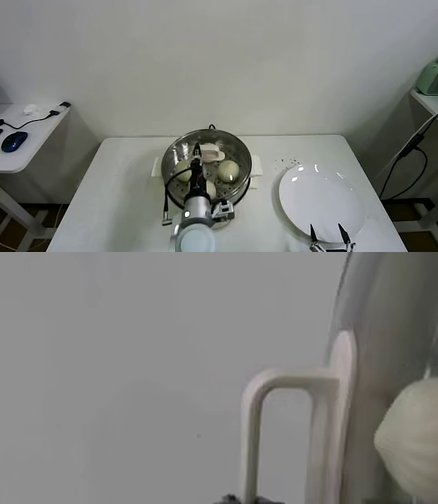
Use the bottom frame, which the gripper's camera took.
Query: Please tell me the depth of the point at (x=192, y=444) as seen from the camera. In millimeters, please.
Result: 523 millimeters
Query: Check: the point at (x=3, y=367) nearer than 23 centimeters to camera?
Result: Nope
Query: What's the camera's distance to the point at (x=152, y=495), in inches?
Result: 21 inches
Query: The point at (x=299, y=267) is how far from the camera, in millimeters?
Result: 501 millimeters
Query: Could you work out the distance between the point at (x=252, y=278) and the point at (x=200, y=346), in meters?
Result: 0.09 meters
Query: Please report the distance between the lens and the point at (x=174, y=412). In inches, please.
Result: 20 inches
